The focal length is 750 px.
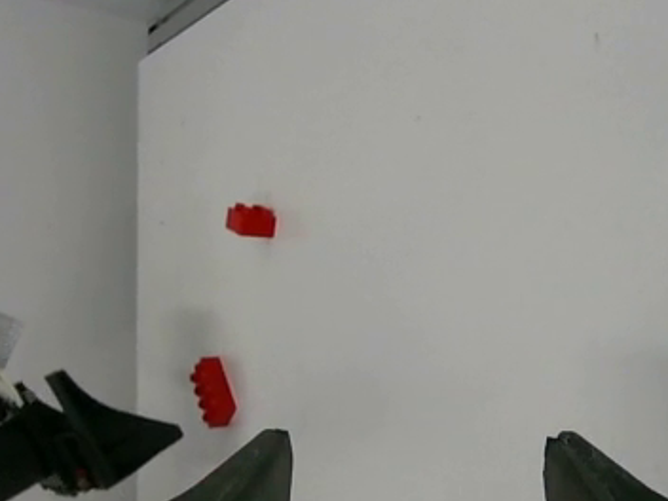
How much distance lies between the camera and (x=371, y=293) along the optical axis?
53.3 cm

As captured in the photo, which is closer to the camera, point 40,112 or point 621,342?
point 621,342

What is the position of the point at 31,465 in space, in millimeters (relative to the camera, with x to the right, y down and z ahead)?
(-236, 169, 600)

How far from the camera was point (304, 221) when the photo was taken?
0.62 m

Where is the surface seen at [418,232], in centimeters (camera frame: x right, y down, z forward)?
(5.6, -1.1, 49.0)

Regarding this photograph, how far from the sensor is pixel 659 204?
33.6 cm

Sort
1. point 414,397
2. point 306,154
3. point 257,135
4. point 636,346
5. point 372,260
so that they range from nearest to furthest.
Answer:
point 636,346
point 414,397
point 372,260
point 306,154
point 257,135

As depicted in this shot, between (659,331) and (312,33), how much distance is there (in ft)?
1.30

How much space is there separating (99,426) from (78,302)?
0.43 metres

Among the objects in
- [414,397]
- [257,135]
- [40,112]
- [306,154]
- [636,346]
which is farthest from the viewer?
[40,112]

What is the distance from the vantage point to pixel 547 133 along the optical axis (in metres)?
0.40

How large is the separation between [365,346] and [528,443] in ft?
0.55

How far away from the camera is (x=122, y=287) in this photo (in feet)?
3.41

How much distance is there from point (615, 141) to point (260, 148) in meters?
0.39

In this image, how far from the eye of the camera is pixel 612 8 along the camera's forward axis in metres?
0.37

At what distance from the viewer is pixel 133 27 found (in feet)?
3.44

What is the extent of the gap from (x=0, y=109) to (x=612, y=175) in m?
0.82

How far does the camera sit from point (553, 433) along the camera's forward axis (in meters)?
0.38

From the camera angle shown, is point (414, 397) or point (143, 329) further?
point (143, 329)

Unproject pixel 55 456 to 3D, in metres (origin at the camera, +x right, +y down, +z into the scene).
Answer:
(-0.216, 0.162, 0.599)

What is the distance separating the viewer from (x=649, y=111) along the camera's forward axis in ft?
1.13

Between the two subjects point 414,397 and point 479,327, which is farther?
point 414,397

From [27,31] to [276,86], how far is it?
0.47 m
